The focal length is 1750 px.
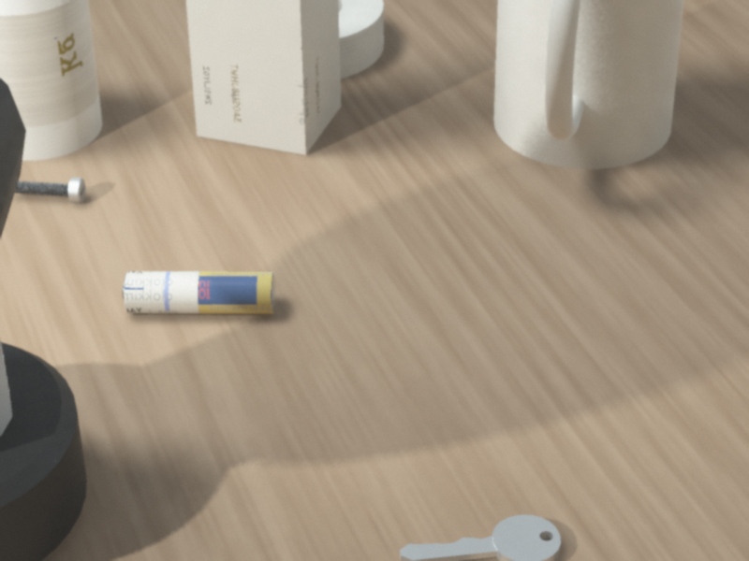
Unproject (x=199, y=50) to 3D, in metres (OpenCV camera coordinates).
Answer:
(-0.067, -0.088, 0.671)

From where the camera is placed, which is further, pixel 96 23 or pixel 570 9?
pixel 96 23

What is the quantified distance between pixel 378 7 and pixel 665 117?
0.140m

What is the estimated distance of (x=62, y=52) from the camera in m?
0.662

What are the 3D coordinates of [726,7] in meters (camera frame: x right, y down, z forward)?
(0.157, -0.122, 0.783)

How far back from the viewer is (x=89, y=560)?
0.503 metres

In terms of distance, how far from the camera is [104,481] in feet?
1.739

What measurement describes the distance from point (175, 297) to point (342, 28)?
18.5 centimetres

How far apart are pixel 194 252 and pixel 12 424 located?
0.477 ft

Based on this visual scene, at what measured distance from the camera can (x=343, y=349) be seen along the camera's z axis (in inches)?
22.92

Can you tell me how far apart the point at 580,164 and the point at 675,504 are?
189mm

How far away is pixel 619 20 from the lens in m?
0.636

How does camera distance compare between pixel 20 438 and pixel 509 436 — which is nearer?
pixel 20 438

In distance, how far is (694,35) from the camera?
76.1 cm

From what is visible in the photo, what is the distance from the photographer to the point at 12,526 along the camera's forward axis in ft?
1.582

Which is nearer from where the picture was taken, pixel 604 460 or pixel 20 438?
pixel 20 438

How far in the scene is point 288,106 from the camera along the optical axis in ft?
2.203
